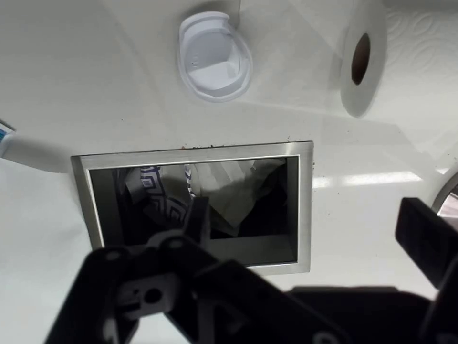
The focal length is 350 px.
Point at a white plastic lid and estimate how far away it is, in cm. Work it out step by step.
Position in the image: (216, 65)
Edges: (178, 64), (248, 49)
Size in pixels = √((248 - 178)² + (64 - 49)²) = 72 px
True size ≈ 7.5 cm
Depth = focal length · true size / size in pixels = 350 · 7.5 / 72 = 36.5 cm
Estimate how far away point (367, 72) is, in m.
0.32
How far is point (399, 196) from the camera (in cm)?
45.2
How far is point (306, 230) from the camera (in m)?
0.47
